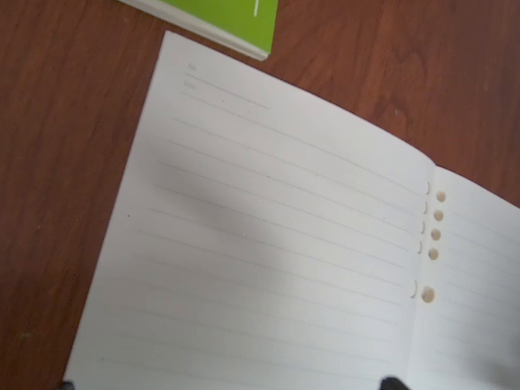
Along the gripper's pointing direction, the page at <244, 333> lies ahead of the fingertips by 0.035 m.
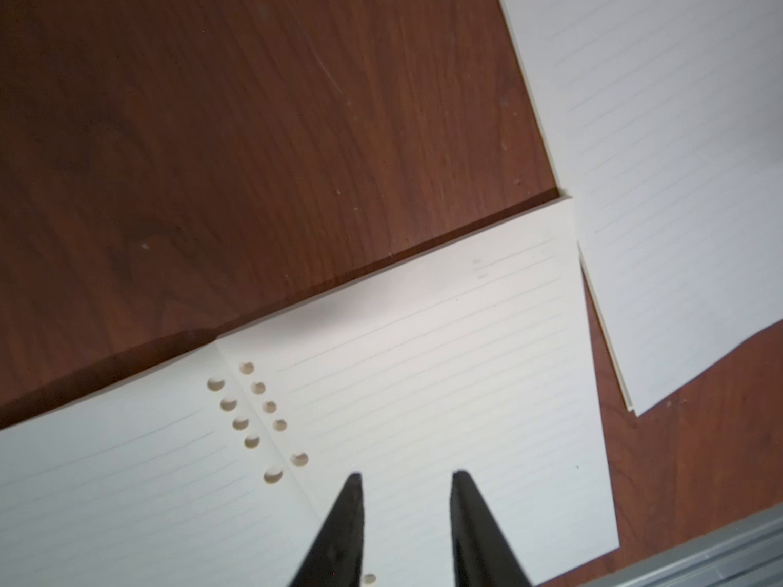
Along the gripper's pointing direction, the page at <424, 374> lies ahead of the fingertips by 0.062 m.
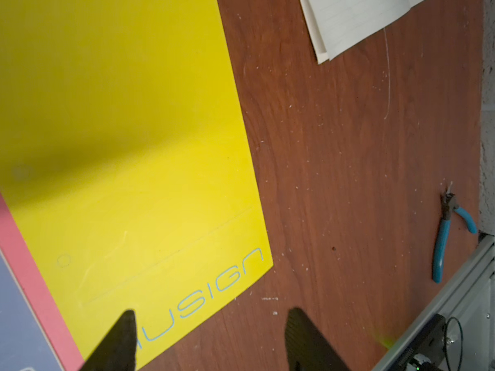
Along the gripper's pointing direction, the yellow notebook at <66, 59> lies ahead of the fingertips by 0.080 m.
